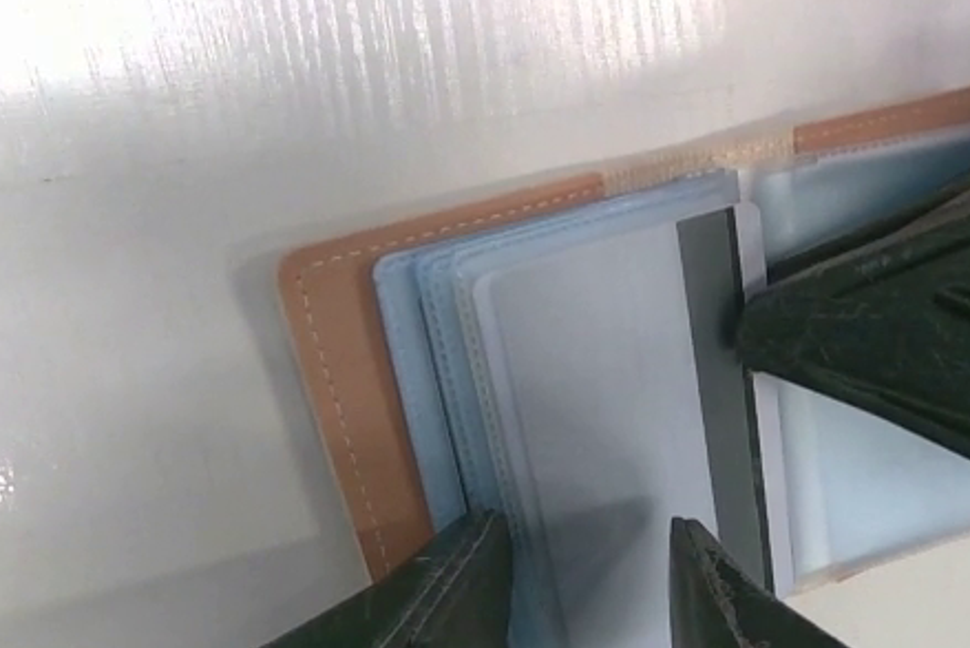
Along the gripper's pointing direction, the dark credit card at (x=717, y=403) lies ahead of the fingertips by 3 cm.
The arm's lateral step to align the jaws with the dark credit card at (x=717, y=403) is 3 cm right.
